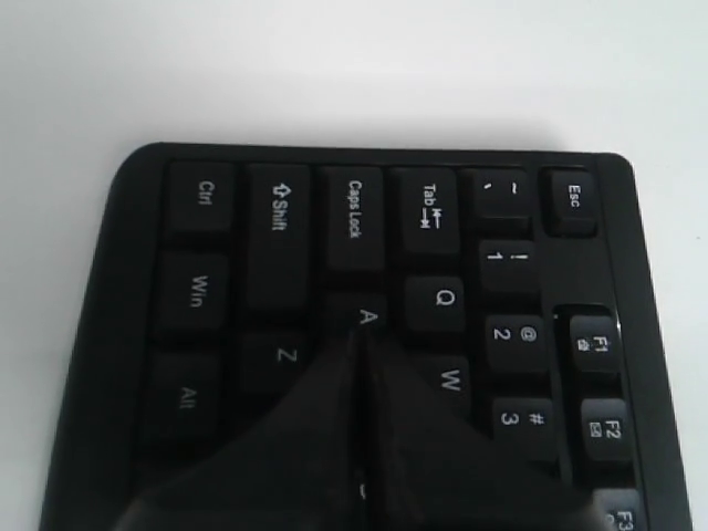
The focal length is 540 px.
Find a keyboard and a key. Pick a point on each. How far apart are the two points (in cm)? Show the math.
Keyboard: at (498, 260), depth ≈ 13.6 cm
Key: at (279, 229), depth ≈ 13.5 cm
Offset across the image ≈ 5.5 cm
Depth offset = 13.6 − 13.5 = 0.1 cm
Distance = √(offset across the image² + depth offset²) = √(5.5² + 0.1²) = 5.5 cm
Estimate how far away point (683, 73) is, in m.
0.187
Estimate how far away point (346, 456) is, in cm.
6.8
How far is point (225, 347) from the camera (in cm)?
12.7
